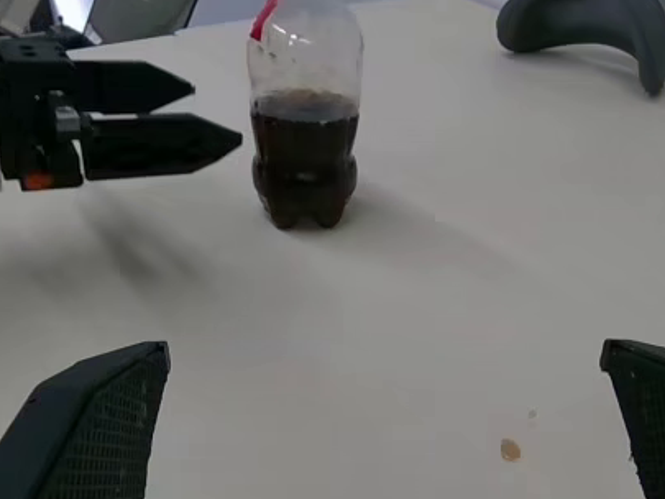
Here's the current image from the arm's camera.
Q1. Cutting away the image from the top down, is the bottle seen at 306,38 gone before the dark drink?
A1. yes

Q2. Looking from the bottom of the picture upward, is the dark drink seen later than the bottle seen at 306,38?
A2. no

